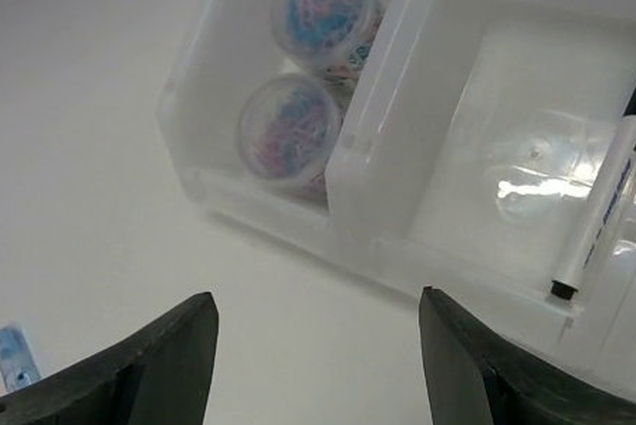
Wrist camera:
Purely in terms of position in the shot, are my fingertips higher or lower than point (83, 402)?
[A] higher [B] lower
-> [A]
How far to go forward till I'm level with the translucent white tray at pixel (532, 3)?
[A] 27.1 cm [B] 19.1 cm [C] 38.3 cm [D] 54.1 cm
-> [B]
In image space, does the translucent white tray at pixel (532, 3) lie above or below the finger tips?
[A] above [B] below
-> [A]
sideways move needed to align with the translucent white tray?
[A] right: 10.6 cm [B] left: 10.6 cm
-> [A]
